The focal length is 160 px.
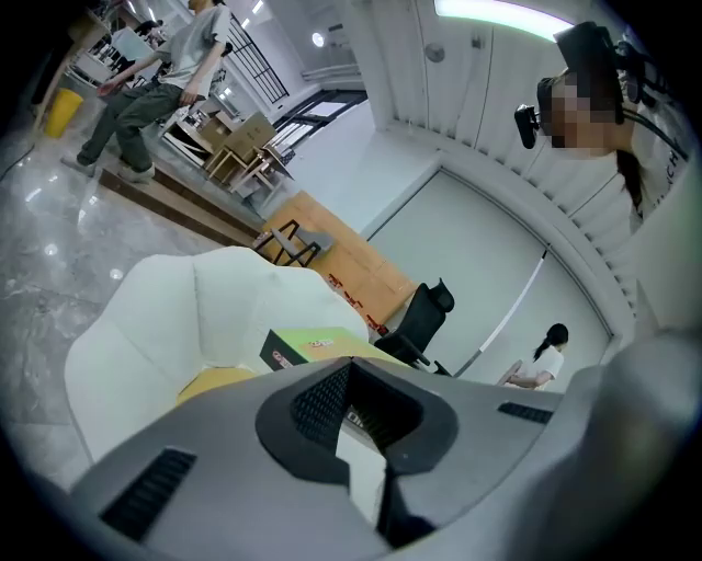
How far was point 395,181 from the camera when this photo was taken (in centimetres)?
174.7

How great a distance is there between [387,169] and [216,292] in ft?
7.218

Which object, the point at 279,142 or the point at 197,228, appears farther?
the point at 279,142

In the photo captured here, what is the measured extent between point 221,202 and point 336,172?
149.1 centimetres

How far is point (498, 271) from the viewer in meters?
1.365

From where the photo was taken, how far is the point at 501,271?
135.3cm

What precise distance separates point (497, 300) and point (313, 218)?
217.8cm

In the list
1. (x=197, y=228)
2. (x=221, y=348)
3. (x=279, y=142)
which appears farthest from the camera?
(x=279, y=142)

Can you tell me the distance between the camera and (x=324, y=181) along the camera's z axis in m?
2.063

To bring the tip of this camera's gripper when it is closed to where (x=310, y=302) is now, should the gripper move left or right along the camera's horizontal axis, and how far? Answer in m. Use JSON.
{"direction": "left", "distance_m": 0.126}

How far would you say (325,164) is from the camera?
2159 mm

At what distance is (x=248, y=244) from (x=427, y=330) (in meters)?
1.840

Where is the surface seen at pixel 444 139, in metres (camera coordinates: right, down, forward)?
(1.257, -1.817, 1.598)

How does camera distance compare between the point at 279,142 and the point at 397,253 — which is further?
the point at 279,142

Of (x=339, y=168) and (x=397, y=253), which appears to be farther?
(x=339, y=168)

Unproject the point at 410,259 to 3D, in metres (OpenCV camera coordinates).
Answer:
(0.658, -0.203, 1.680)

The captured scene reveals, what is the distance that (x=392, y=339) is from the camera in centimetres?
98.9

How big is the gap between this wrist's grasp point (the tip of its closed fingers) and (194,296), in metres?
0.390

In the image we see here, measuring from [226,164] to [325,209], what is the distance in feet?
4.766

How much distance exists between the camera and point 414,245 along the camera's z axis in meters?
1.702

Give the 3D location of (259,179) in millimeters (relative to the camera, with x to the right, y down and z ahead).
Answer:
(-1353, -1512, 2116)

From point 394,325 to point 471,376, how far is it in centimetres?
94.2

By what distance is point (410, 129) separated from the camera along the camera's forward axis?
1759 millimetres

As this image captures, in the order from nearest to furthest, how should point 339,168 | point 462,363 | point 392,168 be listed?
point 462,363 < point 392,168 < point 339,168

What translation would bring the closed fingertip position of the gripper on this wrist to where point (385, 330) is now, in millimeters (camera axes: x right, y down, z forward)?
(290, 367, 1170)

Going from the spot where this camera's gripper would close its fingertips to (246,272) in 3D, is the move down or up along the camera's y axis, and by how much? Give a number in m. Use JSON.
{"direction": "up", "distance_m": 0.069}

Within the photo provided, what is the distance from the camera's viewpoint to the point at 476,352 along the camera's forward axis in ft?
4.161
